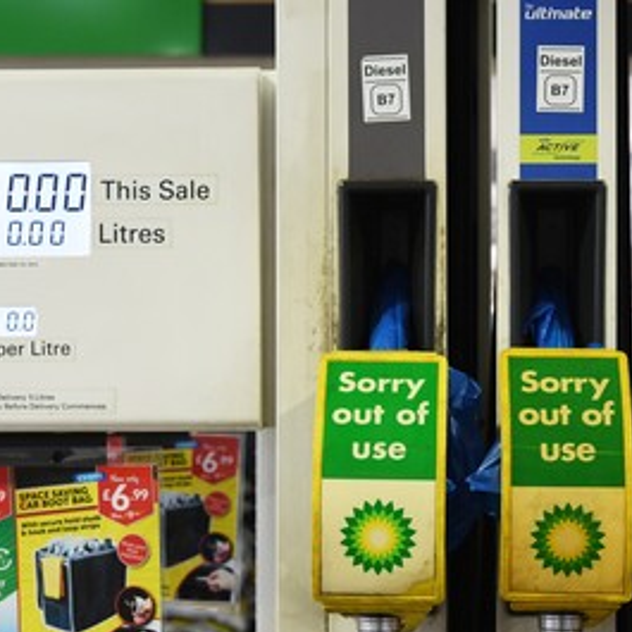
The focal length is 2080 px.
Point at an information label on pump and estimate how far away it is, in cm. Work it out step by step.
Location: (380, 482)
Edge pixels: (378, 611), (382, 354)
Size in pixels = √((382 - 378)² + (611 - 354)²) = 257 px
True size ≈ 17.7 cm
Depth = focal length · true size / size in pixels = 2080 · 17.7 / 257 = 143.3 cm
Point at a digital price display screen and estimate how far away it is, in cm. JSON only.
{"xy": [3, 208], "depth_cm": 164.1}
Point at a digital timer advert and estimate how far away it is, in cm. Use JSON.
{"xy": [91, 573], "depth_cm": 175.2}
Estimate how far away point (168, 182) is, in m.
1.633
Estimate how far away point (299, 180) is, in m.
1.548
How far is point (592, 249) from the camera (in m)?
1.518
